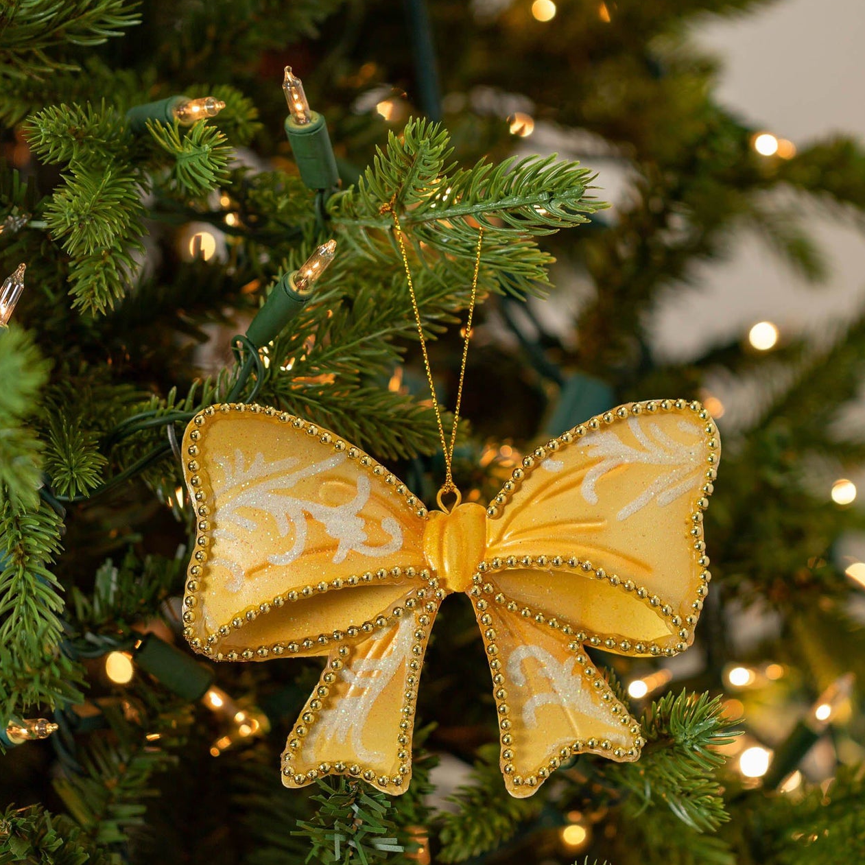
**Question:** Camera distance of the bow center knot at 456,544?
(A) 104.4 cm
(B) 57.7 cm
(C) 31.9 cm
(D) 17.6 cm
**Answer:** C

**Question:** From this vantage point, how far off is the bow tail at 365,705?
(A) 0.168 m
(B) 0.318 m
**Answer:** B

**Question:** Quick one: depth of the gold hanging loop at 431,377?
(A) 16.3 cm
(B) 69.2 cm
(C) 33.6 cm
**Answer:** C

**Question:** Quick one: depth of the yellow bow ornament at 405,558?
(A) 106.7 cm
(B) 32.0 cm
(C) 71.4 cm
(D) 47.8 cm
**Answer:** B

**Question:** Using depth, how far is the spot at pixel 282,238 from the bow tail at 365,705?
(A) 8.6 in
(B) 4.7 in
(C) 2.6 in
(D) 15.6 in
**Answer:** B

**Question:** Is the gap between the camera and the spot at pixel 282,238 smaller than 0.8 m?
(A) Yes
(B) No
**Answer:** A

